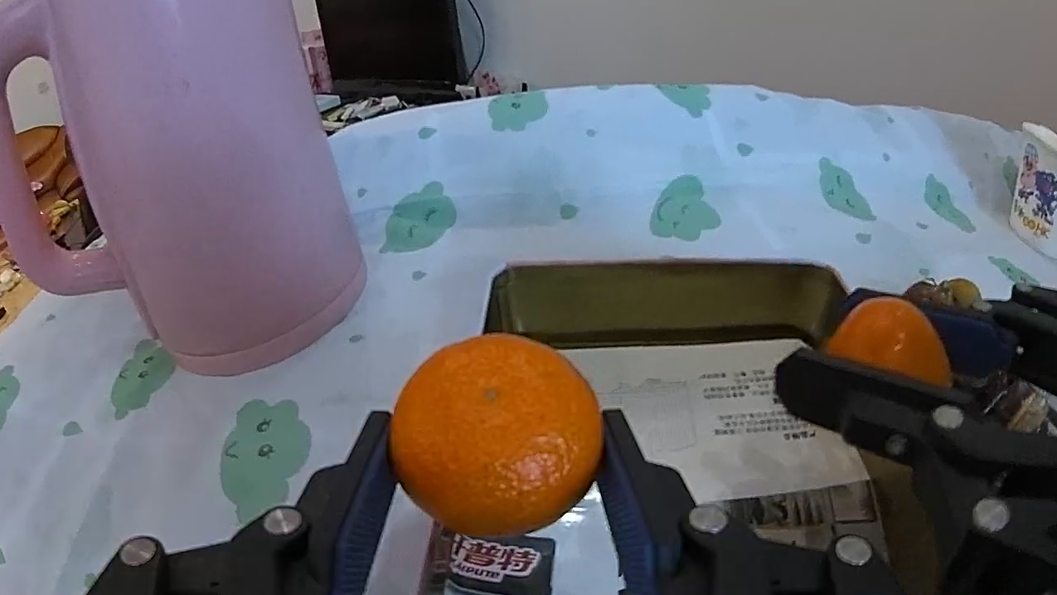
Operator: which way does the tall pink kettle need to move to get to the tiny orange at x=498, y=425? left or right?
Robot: right
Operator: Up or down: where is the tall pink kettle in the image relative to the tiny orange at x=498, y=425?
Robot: up
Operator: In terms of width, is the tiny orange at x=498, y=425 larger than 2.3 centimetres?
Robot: Yes.
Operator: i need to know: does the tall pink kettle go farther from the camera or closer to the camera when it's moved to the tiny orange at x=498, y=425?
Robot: closer
